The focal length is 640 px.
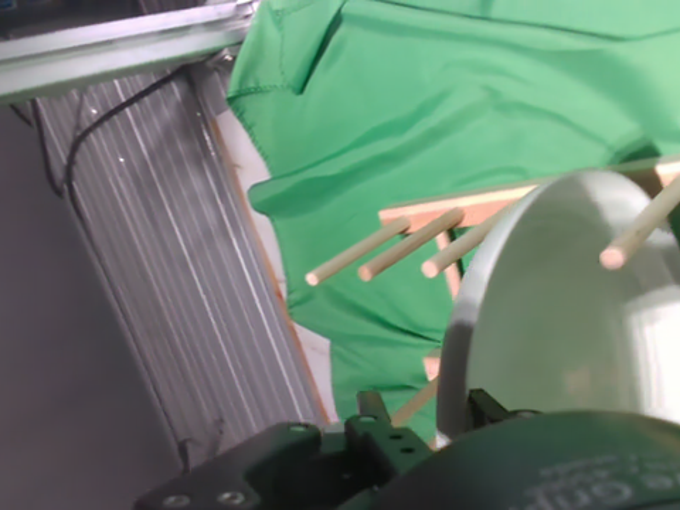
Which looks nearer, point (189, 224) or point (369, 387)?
point (369, 387)

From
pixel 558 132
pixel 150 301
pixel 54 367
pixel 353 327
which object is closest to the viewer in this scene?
pixel 558 132

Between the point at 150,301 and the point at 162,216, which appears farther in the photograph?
the point at 150,301

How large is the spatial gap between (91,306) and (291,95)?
549 millimetres

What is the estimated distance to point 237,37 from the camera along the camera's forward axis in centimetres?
47.0

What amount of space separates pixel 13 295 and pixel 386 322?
747 millimetres

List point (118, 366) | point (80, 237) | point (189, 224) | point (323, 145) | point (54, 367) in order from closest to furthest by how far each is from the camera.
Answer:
point (323, 145) < point (189, 224) < point (80, 237) < point (118, 366) < point (54, 367)

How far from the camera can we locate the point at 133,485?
0.991m

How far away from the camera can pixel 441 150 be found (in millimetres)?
408

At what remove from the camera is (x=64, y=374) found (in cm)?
100.1

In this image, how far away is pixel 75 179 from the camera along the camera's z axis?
770mm

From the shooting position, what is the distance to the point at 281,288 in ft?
1.912

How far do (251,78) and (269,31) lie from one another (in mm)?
37

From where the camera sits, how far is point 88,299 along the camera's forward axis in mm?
880

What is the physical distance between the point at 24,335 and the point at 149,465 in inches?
11.32

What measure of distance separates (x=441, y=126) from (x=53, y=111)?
530mm

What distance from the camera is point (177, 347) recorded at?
761mm

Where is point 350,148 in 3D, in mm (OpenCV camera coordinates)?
(7, -75, 447)

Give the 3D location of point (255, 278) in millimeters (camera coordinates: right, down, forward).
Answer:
(-80, 22, 603)

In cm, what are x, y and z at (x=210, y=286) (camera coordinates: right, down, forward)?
(-13.5, 3.3, 66.2)

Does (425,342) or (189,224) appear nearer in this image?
(425,342)

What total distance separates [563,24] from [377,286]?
22.5 cm

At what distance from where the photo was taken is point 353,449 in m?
0.132
